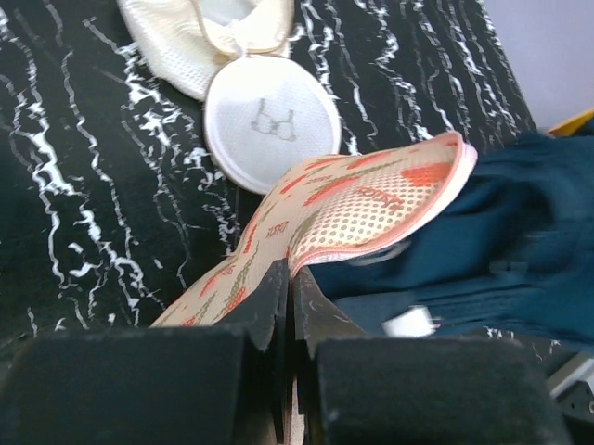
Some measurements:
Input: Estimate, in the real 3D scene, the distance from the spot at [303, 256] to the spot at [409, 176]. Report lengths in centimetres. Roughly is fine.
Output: The vector from the spot at [303, 256] to the spot at [409, 176] has a length of 6cm.
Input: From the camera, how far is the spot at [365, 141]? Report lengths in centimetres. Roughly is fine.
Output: The estimated depth of the spot at [365, 141] from the camera is 46cm.
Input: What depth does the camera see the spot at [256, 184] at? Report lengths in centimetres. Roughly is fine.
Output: Measured from the camera, the spot at [256, 184] is 38cm away.
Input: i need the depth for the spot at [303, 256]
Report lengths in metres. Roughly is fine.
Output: Along the camera's viewing axis, the spot at [303, 256] is 0.13m out.
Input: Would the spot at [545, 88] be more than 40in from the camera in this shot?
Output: no
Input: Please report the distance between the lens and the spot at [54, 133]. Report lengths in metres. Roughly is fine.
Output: The z-distance from the camera to the spot at [54, 133] is 0.32m.
